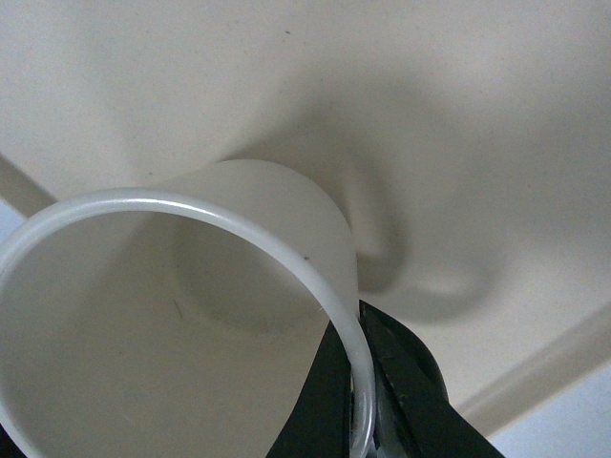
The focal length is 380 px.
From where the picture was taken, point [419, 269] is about 6.3 inches away.
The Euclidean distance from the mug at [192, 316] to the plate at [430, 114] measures 5.1 inches.
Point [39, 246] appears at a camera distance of 3.2 inches.
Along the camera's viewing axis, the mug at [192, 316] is 6.7 inches out.
